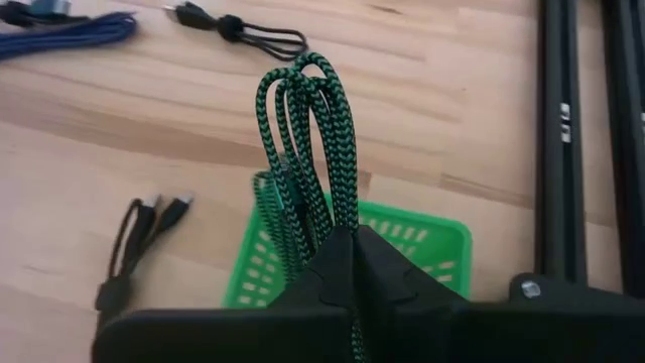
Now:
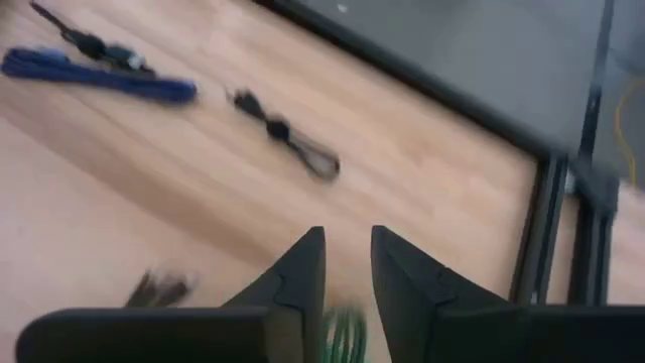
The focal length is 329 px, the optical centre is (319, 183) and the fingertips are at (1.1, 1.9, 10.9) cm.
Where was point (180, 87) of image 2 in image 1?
[116, 21]
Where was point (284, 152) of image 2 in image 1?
[247, 51]
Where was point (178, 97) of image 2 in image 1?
[122, 35]
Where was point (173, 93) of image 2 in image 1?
[115, 33]
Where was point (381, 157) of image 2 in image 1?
[350, 23]
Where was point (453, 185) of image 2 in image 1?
[441, 24]
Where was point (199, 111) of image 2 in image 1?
[148, 42]
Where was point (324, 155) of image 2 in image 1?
[288, 42]
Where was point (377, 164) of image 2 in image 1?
[348, 31]
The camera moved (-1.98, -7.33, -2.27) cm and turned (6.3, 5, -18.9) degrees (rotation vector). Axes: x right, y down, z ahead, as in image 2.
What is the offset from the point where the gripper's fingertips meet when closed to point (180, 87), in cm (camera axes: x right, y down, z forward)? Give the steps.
Match in image 1: (116, 21)
Lens distortion: small
With the camera's turn undone = (116, 21) rotated by (-6.3, -5, 18.9) degrees = (147, -3)
Parallax in y = -3 - 87 = -90 px
Pixels from centre = -3 - 183 = -186 px
Depth = (focal length * move down - pixels from centre * move ahead) / parallax = (329 * (-7.33) - (-186) * (-2.27)) / (-90) = (-2411.57 - 422.22) / (-90) = -2833.79 / (-90) = 31.5 cm
Right of the camera = (x - centre x) * depth / focal length = (180 - 319) * 31.5 / 329 = -13.3 cm
Down from the camera = (y - centre y) * depth / focal length = (87 - 183) * 31.5 / 329 = -9.2 cm
From the fingertips = (right, down, depth) - fingertips = (-13.3, -9.2, 31.5) - (1.1, 1.9, 10.9) = (-14.4, -11.1, 20.6) cm
Would closing now pinch that exact spot? no
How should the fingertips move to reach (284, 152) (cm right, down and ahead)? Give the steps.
Match in image 1: (247, 51)
Lens distortion: small
With the camera's turn undone = (247, 51) rotated by (-6.3, -5, 18.9) degrees = (261, 69)
Parallax in y = 69 - 152 = -83 px
Pixels from centre = 69 - 183 = -114 px
Depth = (focal length * move down - pixels from centre * move ahead) / parallax = (329 * (-7.33) - (-114) * (-2.27)) / (-83) = (-2411.57 - 258.78) / (-83) = -2670.35 / (-83) = 32.2 cm
Right of the camera = (x - centre x) * depth / focal length = (284 - 319) * 32.2 / 329 = -3.4 cm
Down from the camera = (y - centre y) * depth / focal length = (152 - 183) * 32.2 / 329 = -3.0 cm
From the fingertips = (right, down, depth) - fingertips = (-3.4, -3.0, 32.2) - (1.1, 1.9, 10.9) = (-4.5, -4.9, 21.3) cm
Would closing now pinch that exact spot? no
